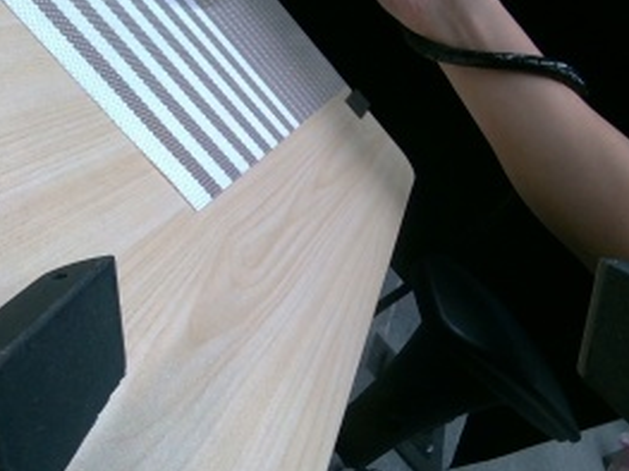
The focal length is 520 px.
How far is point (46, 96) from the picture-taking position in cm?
18.5

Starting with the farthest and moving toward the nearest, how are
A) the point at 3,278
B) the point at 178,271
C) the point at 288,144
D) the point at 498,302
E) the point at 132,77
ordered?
the point at 498,302, the point at 288,144, the point at 132,77, the point at 178,271, the point at 3,278

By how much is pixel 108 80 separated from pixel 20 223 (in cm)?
9.1

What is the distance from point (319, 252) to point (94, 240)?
0.419 ft

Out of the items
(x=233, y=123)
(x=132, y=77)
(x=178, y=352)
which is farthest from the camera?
(x=233, y=123)

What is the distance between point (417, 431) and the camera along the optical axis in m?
0.507

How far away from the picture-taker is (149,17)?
10.70 inches

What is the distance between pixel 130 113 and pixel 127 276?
0.081m

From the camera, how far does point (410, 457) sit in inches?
57.15

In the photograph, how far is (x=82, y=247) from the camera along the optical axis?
161mm

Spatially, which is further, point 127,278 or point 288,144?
point 288,144

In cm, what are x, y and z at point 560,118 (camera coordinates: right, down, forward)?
(17.1, -8.1, 36.3)

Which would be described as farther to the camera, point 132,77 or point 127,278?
point 132,77

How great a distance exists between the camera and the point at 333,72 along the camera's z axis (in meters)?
0.469

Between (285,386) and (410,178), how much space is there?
1.005 ft

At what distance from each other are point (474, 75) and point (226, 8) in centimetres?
18.0

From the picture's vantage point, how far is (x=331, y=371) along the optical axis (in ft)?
0.721

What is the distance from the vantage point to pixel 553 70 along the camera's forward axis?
1.168 ft

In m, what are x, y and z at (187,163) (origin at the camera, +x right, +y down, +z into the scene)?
(-0.055, -0.031, 0.226)

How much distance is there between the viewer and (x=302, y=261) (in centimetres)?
25.2

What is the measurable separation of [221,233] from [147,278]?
50 mm

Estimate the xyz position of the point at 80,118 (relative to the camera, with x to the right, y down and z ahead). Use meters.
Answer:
(-0.087, -0.044, 0.192)

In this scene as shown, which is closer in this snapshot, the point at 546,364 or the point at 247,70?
the point at 247,70
